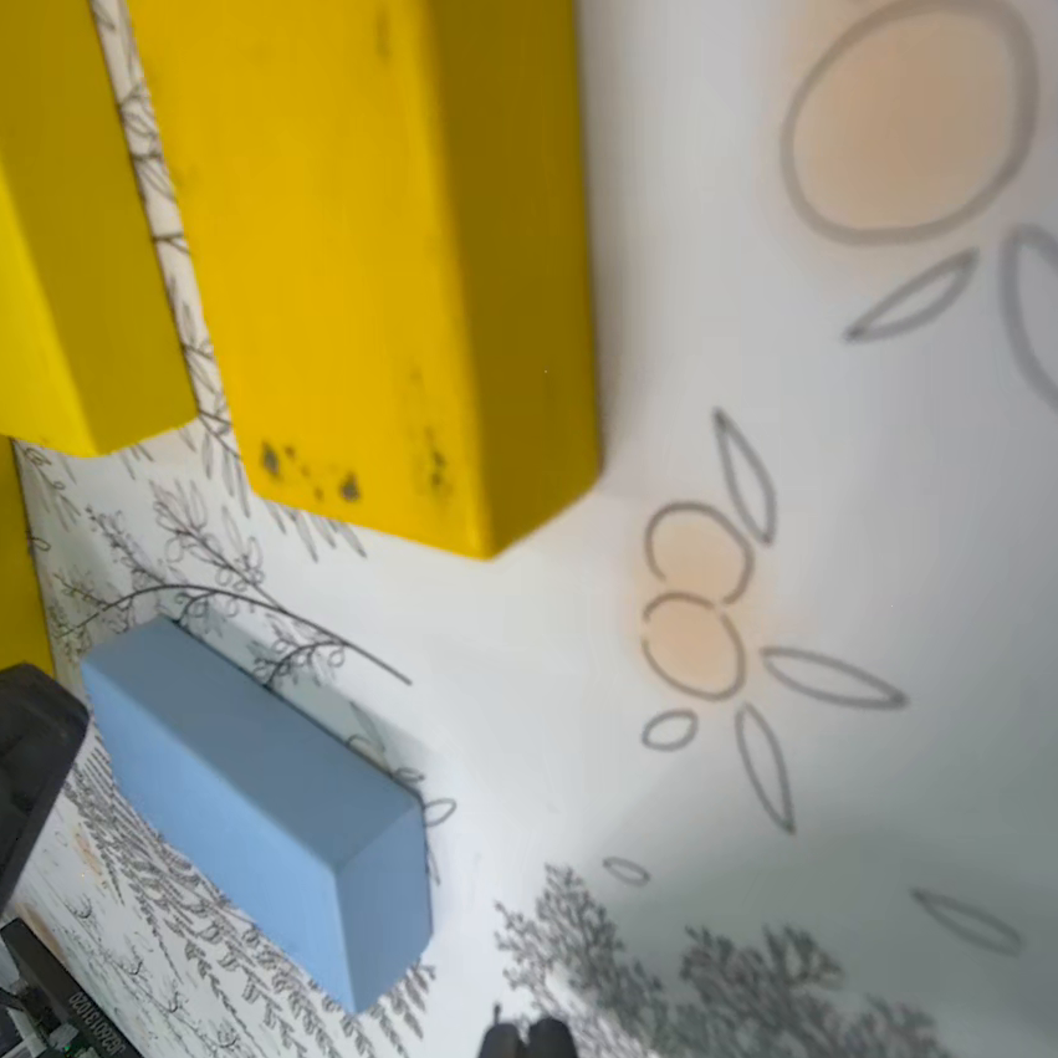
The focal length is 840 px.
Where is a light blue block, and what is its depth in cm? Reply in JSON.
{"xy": [282, 814], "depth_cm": 10.5}
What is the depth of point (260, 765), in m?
0.11
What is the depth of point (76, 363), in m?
0.09
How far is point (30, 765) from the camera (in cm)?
13.7
